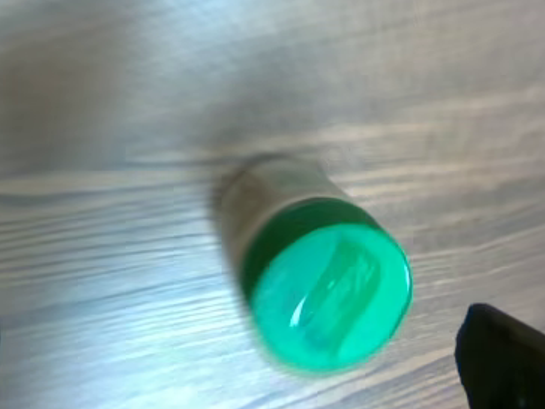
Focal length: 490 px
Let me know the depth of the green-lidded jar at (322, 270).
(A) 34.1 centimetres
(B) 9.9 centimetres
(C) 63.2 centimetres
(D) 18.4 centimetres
D
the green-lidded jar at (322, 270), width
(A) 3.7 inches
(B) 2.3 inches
B
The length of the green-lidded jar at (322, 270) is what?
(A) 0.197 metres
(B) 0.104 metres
B
